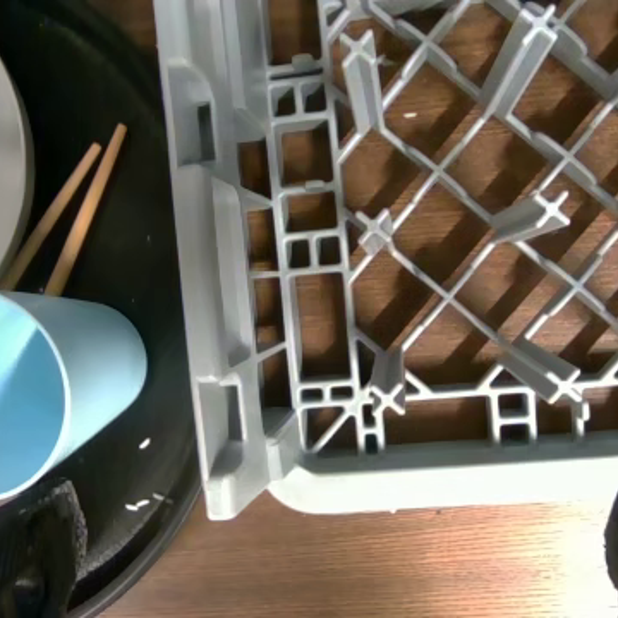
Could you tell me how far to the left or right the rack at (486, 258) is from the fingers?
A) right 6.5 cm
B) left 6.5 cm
A
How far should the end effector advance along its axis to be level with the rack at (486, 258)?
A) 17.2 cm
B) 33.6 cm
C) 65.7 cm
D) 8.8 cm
A
